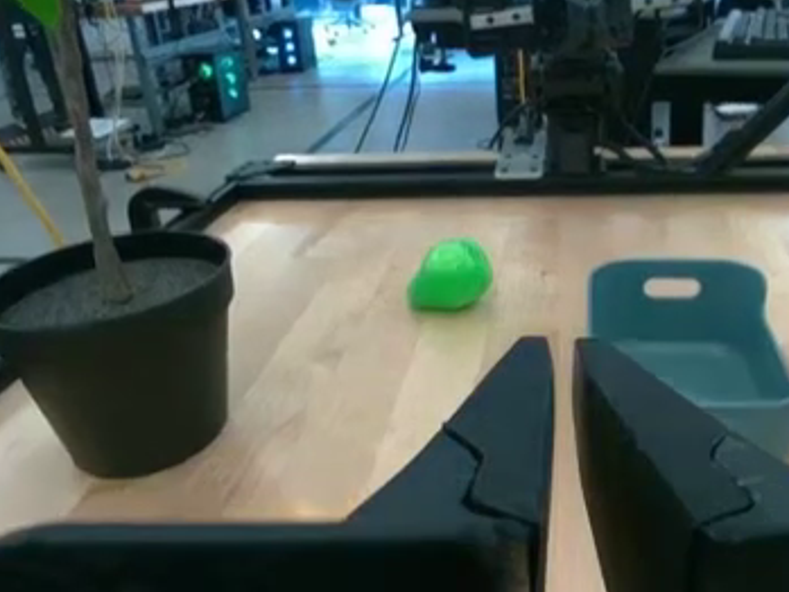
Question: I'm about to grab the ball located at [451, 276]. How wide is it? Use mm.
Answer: 54 mm

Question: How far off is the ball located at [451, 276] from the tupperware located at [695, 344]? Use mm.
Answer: 169 mm

